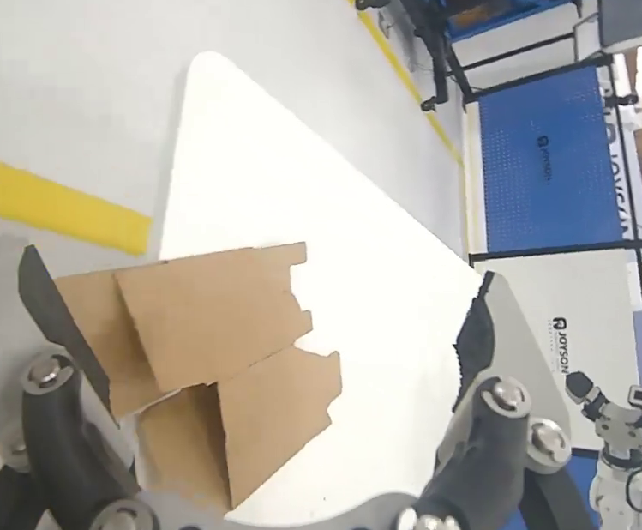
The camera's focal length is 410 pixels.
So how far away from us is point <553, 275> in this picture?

about 329 centimetres

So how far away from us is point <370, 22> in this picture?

about 221 centimetres

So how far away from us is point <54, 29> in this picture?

about 76 centimetres

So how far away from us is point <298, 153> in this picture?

about 36 centimetres

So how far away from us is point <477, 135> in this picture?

about 388 centimetres

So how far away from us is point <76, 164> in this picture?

about 79 centimetres

